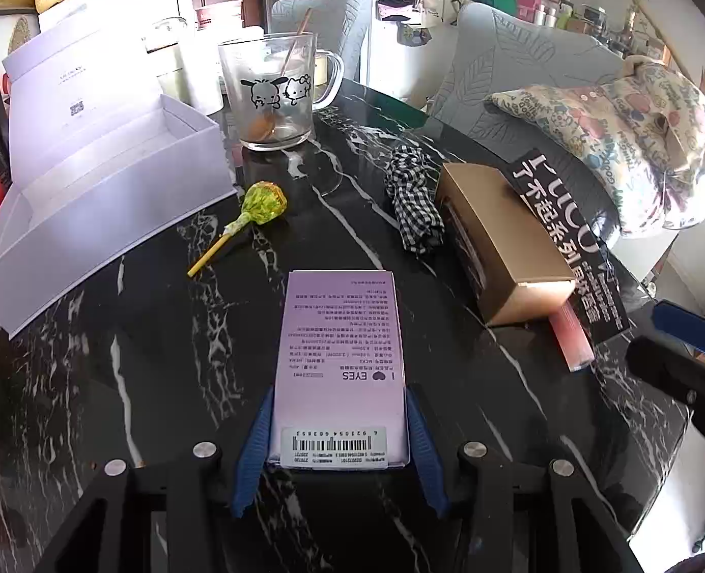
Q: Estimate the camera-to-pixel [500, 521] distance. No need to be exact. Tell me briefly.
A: 48 mm from the camera.
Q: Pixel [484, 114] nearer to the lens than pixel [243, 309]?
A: no
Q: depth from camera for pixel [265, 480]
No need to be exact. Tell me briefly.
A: 101 mm or so.
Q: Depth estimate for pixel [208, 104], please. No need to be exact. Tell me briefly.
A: It's 347 mm away.
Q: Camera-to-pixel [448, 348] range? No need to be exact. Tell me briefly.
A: Roughly 144 mm from the viewpoint.
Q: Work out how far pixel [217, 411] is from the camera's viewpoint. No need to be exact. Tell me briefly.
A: Its depth is about 118 mm.
